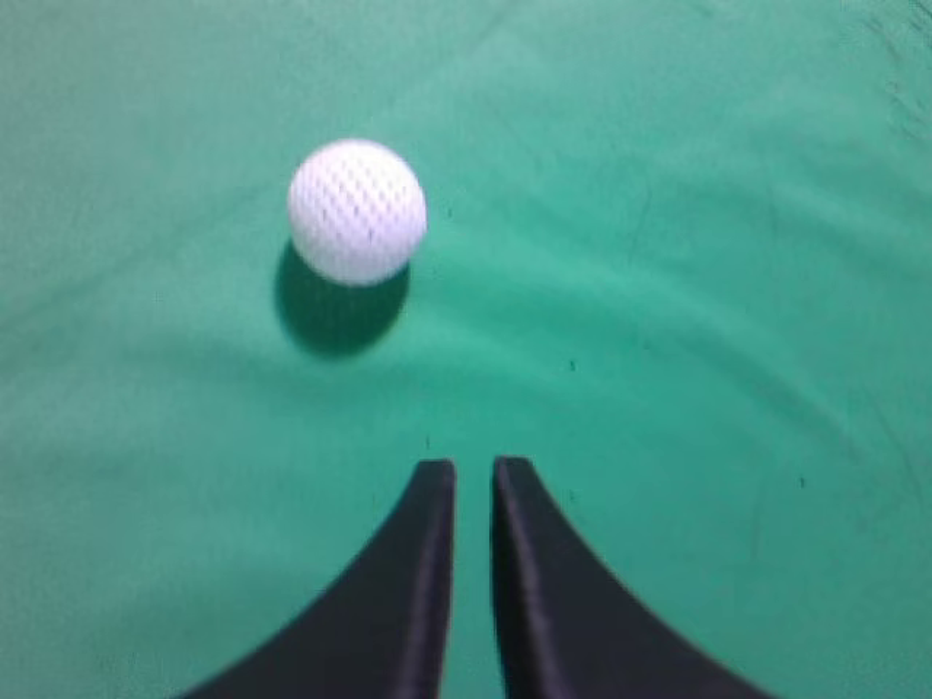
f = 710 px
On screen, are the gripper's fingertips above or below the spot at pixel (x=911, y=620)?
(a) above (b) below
a

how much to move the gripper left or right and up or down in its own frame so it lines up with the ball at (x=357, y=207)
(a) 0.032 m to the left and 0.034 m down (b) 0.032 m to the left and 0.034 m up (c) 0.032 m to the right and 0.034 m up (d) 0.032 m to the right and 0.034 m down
b

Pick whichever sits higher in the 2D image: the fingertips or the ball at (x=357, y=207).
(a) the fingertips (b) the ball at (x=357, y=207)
b

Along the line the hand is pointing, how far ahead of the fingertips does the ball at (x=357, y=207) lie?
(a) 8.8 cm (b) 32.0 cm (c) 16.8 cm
a

